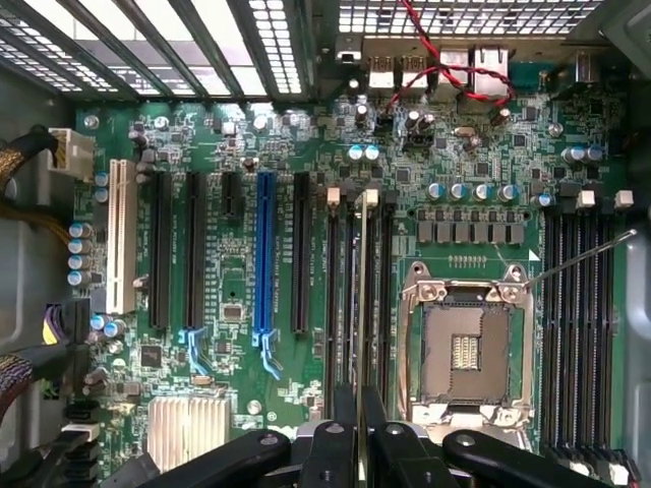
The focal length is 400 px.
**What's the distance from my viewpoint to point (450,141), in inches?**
9.1 in

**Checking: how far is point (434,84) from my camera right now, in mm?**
213 mm

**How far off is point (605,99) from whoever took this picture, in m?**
0.230 m

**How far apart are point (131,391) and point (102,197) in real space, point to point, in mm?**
114 mm

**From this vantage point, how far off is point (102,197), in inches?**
8.9 in

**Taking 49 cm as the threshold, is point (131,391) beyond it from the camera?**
no

